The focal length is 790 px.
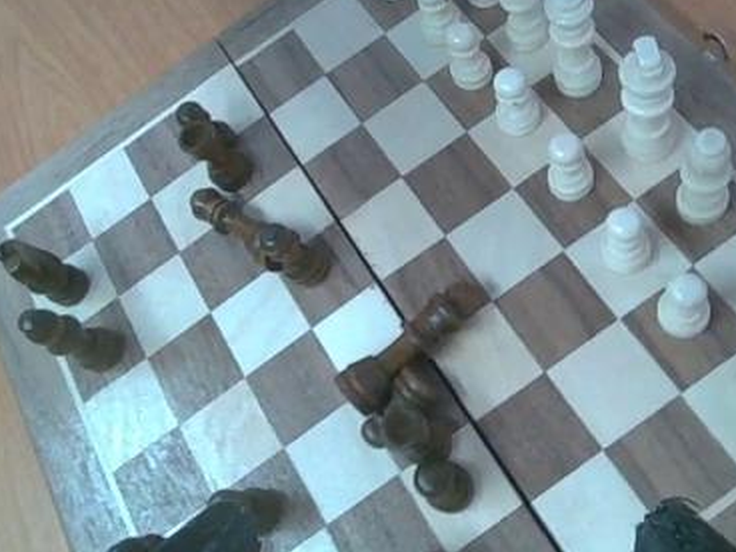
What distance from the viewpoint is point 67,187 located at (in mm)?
346

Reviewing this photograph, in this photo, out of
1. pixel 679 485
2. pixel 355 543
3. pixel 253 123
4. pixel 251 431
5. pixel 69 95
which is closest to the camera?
pixel 679 485

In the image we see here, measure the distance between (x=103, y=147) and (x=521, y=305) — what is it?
197 mm

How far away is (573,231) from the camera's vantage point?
0.27m

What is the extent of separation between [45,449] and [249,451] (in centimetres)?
8.5

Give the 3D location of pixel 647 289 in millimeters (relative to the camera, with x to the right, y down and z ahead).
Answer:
(92, 4, 250)

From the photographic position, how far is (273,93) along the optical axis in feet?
1.07

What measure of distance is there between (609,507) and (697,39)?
7.45 inches

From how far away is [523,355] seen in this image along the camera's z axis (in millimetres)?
256

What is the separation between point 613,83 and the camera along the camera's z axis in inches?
11.03

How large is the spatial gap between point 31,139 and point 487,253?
0.25m

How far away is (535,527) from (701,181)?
117 mm

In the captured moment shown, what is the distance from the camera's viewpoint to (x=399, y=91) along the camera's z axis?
308 millimetres

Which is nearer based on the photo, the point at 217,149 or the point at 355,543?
the point at 355,543

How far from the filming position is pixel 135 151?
13.41 inches

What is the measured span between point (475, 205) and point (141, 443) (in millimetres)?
148

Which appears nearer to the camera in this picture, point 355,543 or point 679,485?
point 679,485

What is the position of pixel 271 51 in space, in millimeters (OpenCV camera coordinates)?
(-41, -96, 336)

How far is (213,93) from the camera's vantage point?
33.8 centimetres

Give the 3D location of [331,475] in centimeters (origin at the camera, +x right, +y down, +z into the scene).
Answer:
(-1.2, 6.6, 26.4)

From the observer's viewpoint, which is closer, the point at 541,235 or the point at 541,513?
the point at 541,513

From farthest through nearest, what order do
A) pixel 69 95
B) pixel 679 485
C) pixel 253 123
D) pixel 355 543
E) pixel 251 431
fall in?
pixel 69 95 > pixel 253 123 > pixel 251 431 > pixel 355 543 > pixel 679 485

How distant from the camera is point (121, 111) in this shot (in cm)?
35.1
